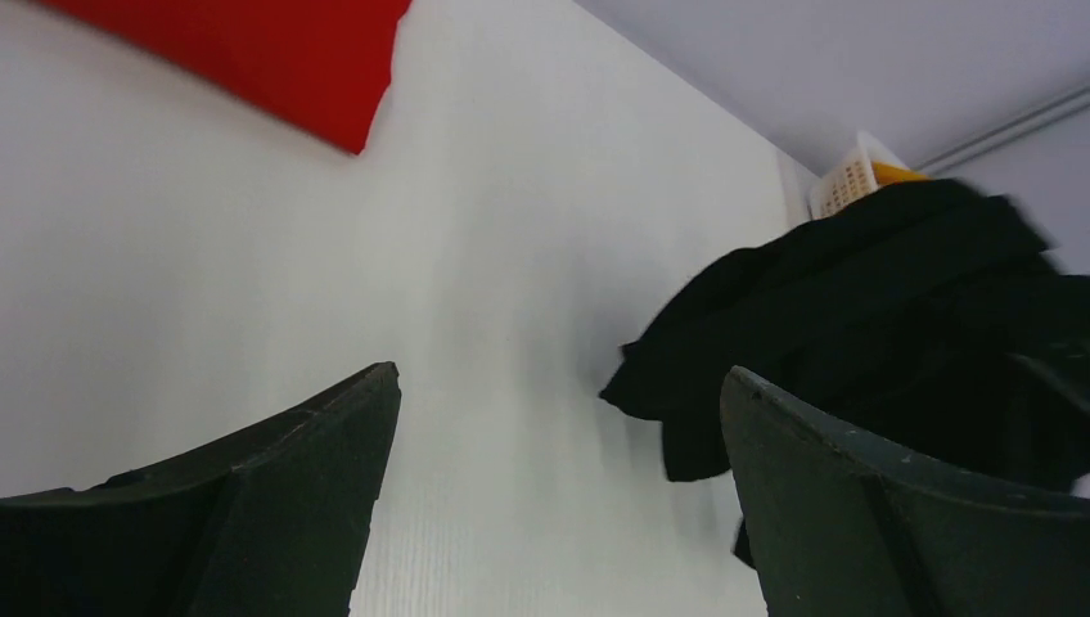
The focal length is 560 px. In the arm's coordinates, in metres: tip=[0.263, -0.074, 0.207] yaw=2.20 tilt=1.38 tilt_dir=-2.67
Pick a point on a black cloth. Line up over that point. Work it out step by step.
Black cloth: at (879, 309)
Going straight down, the gripper lands at: (325, 476)
Offset right in the picture: about 0.191 m
Offset up in the picture: about 0.072 m
Picture right, in the arm's axes = (cos(yaw), sin(yaw)) = (cos(2.20), sin(2.20)) = (-0.589, 0.808)
Picture up, in the arm's axes = (-sin(yaw), cos(yaw)) = (-0.808, -0.589)
Move = offset right * picture right + offset up * picture up = 0.191 * (-0.589, 0.808) + 0.072 * (-0.808, -0.589) = (-0.171, 0.112) m
Target = tip + move = (0.263, -0.074) + (-0.171, 0.112) = (0.092, 0.038) m
Distance to move = sqrt((-0.171)^2 + 0.112^2) = 0.204 m
Lined up to begin with (within 0.02 m)? 0.204 >= 0.02, so no
